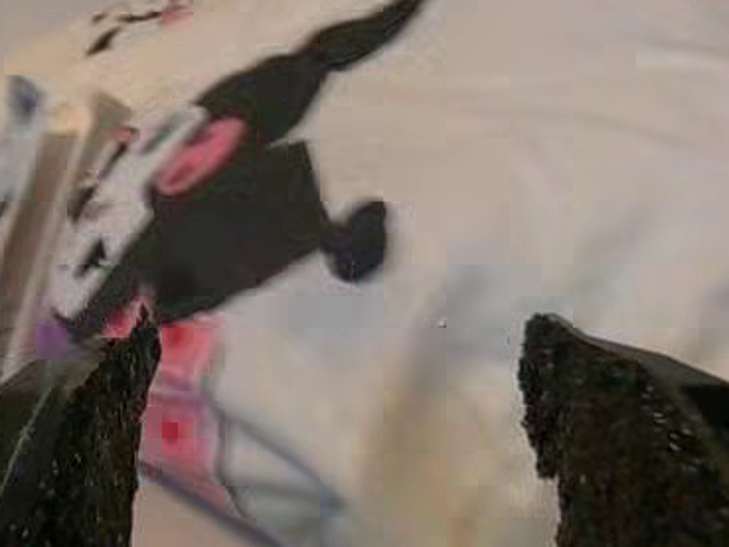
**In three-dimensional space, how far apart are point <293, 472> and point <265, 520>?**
About 0.029 meters

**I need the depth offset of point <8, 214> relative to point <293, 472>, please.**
About 0.173 meters

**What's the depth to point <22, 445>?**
About 0.068 meters

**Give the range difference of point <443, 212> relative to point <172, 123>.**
About -0.152 meters

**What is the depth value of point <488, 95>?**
About 0.218 meters

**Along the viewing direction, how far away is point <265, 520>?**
About 0.222 meters

